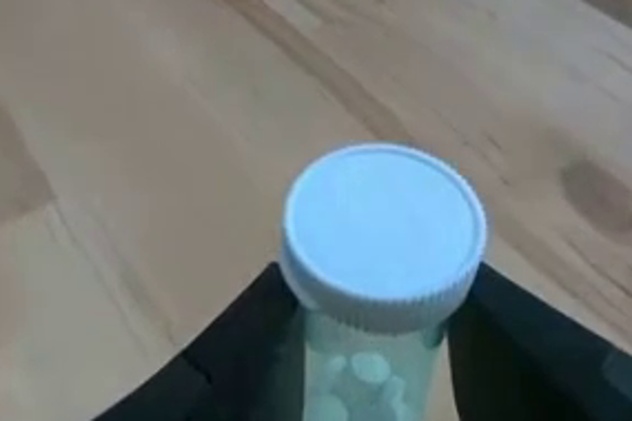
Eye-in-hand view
Q1. What's the z-distance of the white cap seen at x=384, y=220 from the camera?
[a] 5.3 centimeters [b] 8.9 centimeters
A1. b

Q2. is the white cap seen at x=384, y=220 thinner than 1.1 centimeters across
[a] No [b] Yes
A2. a

